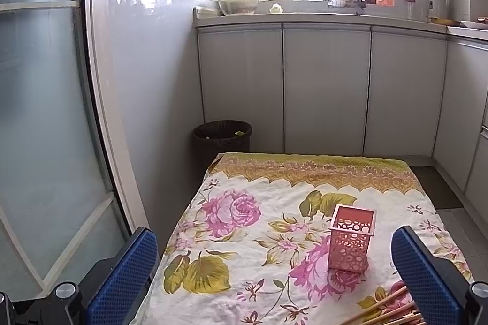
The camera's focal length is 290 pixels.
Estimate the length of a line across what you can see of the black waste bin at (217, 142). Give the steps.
Real span ~ 28.5 cm
Opposite edges: (194, 155), (249, 124)
Span in the image = sqrt((249 - 194)**2 + (155 - 124)**2) = 63 px
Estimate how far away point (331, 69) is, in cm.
127.6
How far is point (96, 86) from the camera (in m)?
0.432
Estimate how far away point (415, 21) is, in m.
1.137
